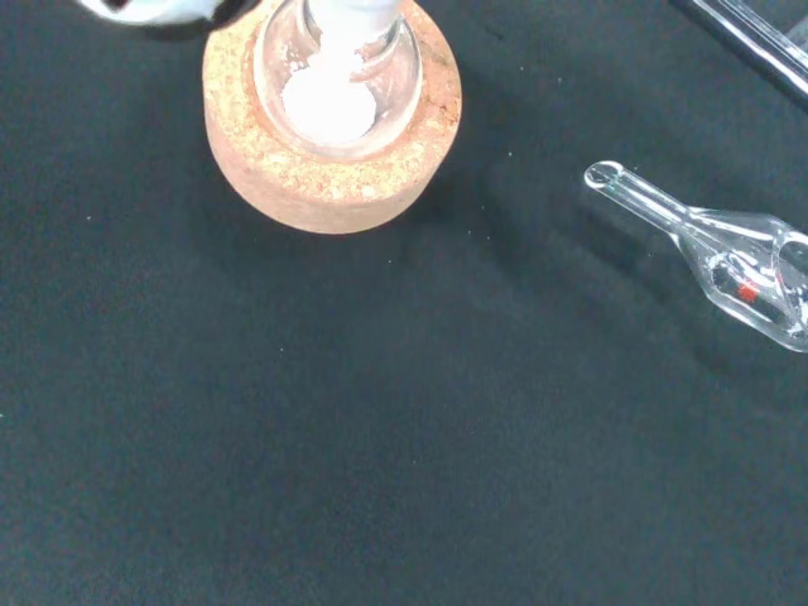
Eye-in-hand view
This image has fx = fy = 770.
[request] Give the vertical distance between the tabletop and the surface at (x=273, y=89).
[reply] Relative to the tabletop, the height of the surface at (x=273, y=89) is 2.9cm.
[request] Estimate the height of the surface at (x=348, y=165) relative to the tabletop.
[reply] Relative to the tabletop, the height of the surface at (x=348, y=165) is 2.6cm.
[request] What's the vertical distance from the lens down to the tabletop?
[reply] The lens's height over the tabletop is 23.8cm.
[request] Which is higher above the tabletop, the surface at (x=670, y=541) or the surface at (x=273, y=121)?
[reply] The one that's higher is the surface at (x=273, y=121).
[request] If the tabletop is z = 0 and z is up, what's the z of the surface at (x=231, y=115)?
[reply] The surface at (x=231, y=115) is 2.5cm above the tabletop.
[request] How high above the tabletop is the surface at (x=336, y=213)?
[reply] Relative to the tabletop, the height of the surface at (x=336, y=213) is 1.7cm.
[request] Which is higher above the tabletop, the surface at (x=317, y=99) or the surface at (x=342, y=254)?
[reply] Of the surface at (x=317, y=99) and the surface at (x=342, y=254), the surface at (x=317, y=99) is higher.
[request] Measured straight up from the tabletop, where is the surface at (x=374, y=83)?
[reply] The surface at (x=374, y=83) is 3.8cm above the tabletop.
